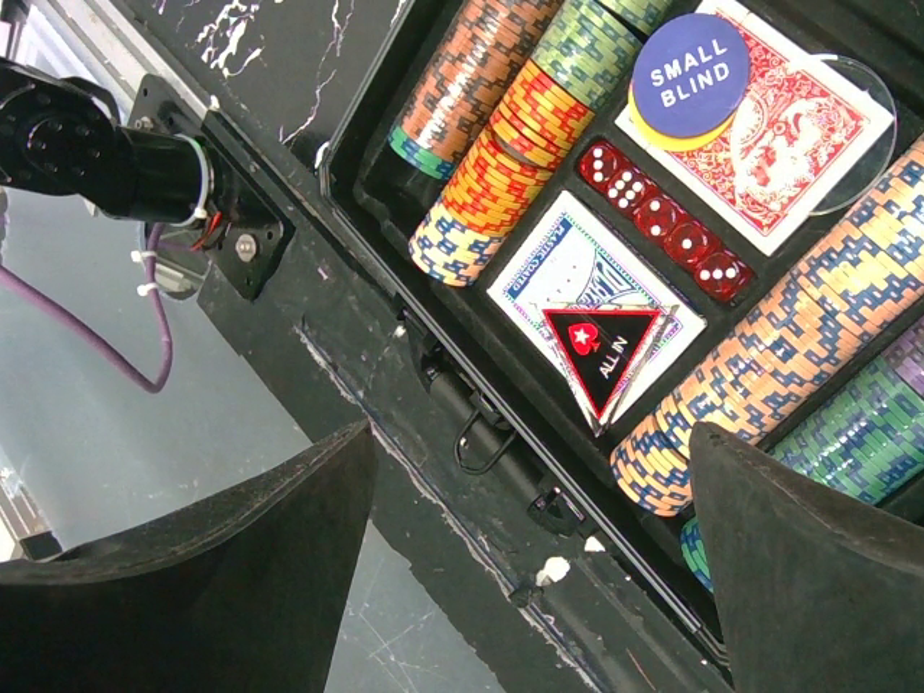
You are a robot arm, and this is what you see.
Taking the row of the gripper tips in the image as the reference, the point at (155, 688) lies below it.
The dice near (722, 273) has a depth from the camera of 0.261 m.
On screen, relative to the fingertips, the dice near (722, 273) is higher.
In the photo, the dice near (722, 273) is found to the right of the gripper.
